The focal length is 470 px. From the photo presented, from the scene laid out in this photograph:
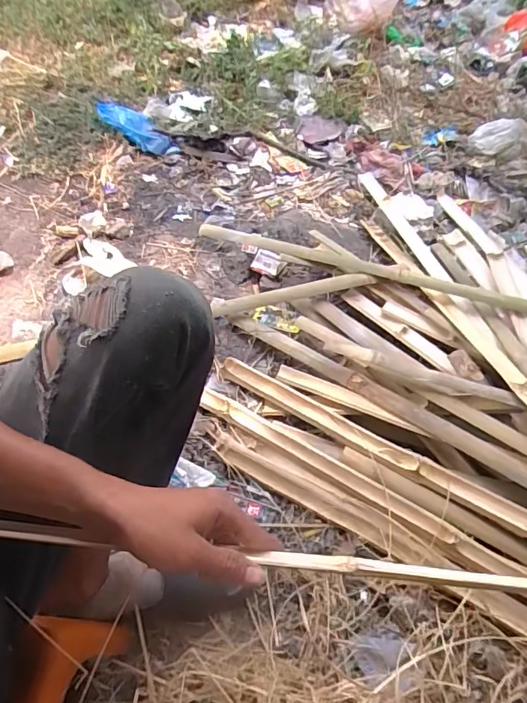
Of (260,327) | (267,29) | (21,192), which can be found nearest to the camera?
(260,327)

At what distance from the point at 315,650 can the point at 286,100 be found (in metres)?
1.480

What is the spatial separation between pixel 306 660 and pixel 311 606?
7.0 centimetres

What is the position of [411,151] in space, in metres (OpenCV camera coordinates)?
(0.453, -0.613, 1.442)

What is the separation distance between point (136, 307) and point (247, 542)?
0.230 metres

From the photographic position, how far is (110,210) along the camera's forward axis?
114.6 cm

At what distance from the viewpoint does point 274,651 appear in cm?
67.3

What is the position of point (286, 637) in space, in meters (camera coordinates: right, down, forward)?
(0.034, 0.422, 0.688)

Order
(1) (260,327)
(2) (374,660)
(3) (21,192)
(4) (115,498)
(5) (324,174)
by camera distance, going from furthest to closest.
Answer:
(5) (324,174)
(3) (21,192)
(1) (260,327)
(2) (374,660)
(4) (115,498)

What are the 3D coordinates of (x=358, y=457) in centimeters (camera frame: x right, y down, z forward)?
(16.4, 18.3, 80.8)

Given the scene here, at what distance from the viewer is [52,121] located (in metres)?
1.256

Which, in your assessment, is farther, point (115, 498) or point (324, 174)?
point (324, 174)

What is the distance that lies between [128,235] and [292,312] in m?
0.435

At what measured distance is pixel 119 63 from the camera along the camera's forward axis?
1.446 meters

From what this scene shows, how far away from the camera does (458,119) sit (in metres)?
1.487

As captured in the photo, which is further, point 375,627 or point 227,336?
point 227,336

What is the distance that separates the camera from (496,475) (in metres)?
0.770

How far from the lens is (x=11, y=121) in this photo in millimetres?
1229

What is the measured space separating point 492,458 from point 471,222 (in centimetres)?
77.0

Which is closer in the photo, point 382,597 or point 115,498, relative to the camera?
point 115,498

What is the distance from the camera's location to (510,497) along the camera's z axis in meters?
0.747

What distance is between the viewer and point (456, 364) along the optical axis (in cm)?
89.0

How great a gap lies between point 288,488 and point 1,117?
4.031ft
